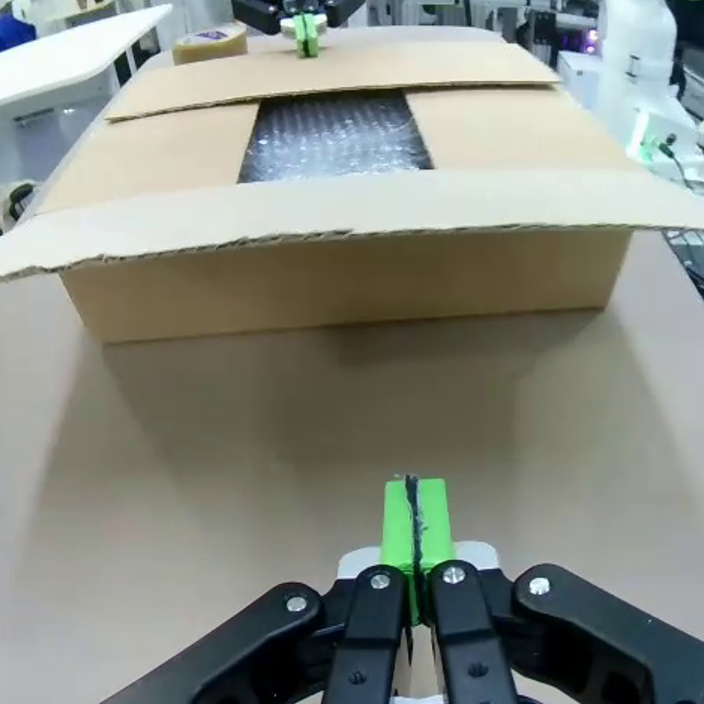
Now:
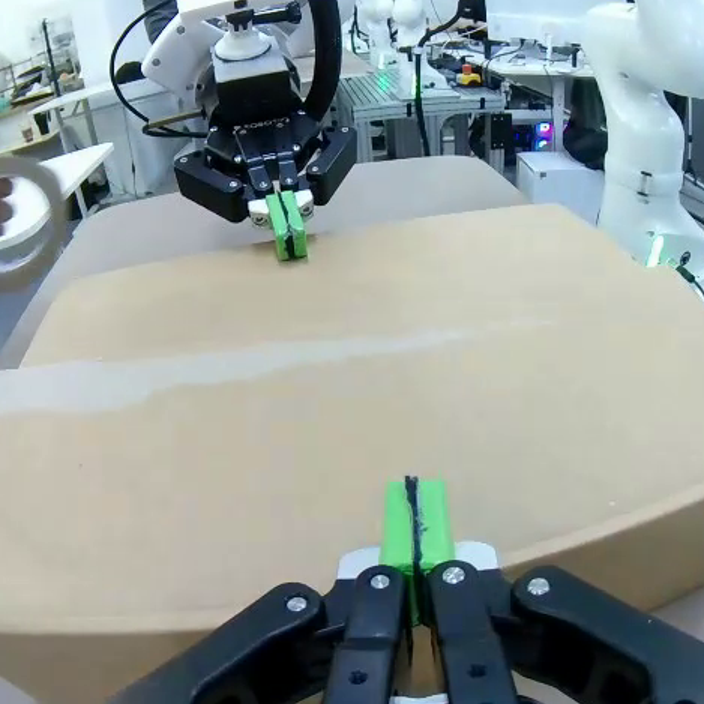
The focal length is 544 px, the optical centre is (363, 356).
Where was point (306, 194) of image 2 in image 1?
[322, 17]
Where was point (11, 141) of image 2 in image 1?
[64, 9]
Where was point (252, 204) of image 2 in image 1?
[283, 21]
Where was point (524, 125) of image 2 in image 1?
[573, 30]
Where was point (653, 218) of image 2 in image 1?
[640, 97]
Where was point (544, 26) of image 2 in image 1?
out of view
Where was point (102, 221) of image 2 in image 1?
[162, 59]
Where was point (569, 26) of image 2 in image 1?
out of view
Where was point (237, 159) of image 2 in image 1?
out of view
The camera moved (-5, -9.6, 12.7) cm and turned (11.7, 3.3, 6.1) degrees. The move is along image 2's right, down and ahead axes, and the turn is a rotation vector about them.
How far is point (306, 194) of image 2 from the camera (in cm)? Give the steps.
In image 1: (322, 17)
Lens distortion: too large to triangulate
Depth ≈ 31.8 cm
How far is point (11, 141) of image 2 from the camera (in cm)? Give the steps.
In image 1: (64, 9)
Lens distortion: too large to triangulate
Depth ≈ 323.6 cm
